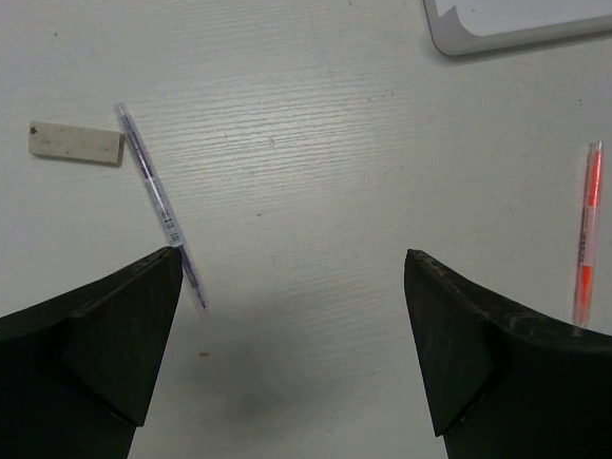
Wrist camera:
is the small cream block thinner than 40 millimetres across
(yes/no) Yes.
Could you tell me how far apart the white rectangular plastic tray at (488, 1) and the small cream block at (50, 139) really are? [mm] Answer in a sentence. Measured in 3D, the distance from the white rectangular plastic tray at (488, 1) to the small cream block at (50, 139) is 332 millimetres.
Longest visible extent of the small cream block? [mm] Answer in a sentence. At full length, the small cream block measures close to 55 millimetres.
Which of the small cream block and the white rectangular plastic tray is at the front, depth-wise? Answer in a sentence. Of the small cream block and the white rectangular plastic tray, the one in front from the camera's view is the small cream block.
